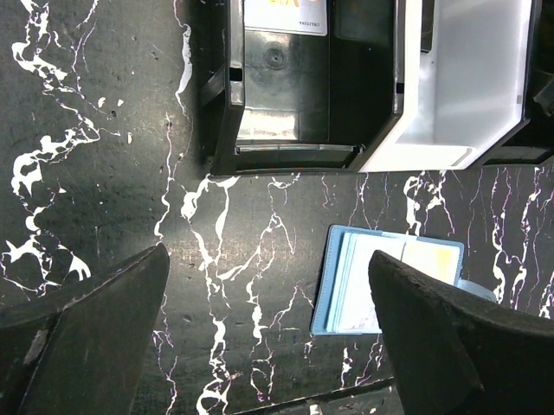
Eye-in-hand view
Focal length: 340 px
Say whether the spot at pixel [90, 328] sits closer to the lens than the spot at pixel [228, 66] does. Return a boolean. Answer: True
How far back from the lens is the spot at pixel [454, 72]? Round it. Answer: 12in.
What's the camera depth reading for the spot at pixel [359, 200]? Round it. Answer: 12in.
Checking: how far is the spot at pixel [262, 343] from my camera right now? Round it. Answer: 12in.
